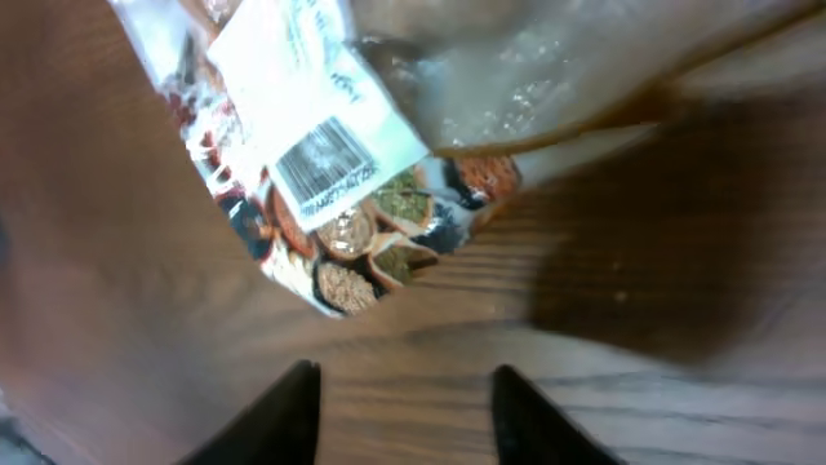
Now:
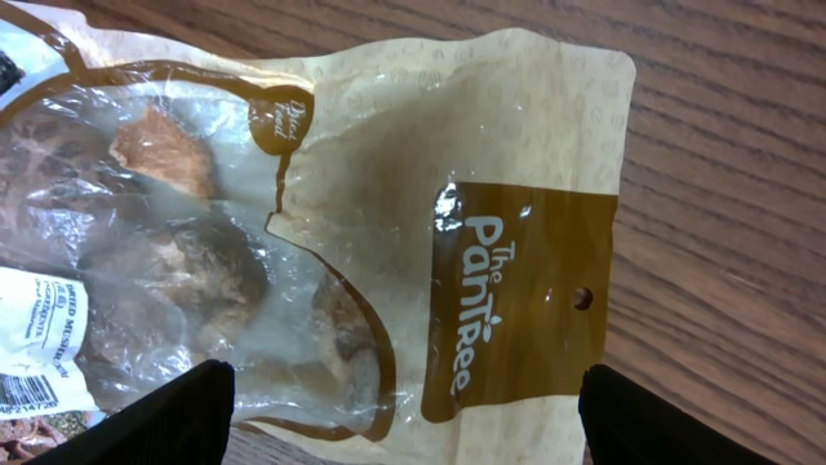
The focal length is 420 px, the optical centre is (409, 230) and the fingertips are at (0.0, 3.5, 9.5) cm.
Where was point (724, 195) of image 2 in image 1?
out of view
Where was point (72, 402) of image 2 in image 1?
[391, 153]
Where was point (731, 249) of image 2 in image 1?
out of view
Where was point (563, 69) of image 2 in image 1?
out of view
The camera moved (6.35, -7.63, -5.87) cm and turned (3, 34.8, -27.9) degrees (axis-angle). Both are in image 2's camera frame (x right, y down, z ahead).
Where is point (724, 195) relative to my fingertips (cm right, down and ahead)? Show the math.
Same point in image 1: out of view, so can't triangulate
Estimated depth: about 13.5 cm
Right of the camera: about 10.3 cm
Down from the camera: about -1.1 cm
From the fingertips = (right, down, depth) - fingertips = (10.3, -1.1, 13.5) - (0.0, 3.5, 9.5) = (10.3, -4.6, 4.0) cm
Between the fingers? no
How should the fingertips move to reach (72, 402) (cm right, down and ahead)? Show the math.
Same point in image 1: (391, 153)
Lens distortion: small
Corrected for the turn = (391, 153) rotated by (-3, -34.8, 27.9) degrees = (151, 92)
Parallax in y = 92 - 402 = -310 px
Pixels from centre = 92 - 230 = -138 px
Depth = (focal length * move down - pixels from centre * move ahead) / parallax = (420 * (-7.63) - (-138) * (-5.87)) / (-310) = (-3204.6 - 810.06) / (-310) = -4014.66 / (-310) = 13.0 cm
Right of the camera: about -10.6 cm
Down from the camera: about 5.3 cm
From the fingertips = (right, down, depth) - fingertips = (-10.6, 5.3, 13.0) - (0.0, 3.5, 9.5) = (-10.6, 1.8, 3.5) cm
Between the fingers? no
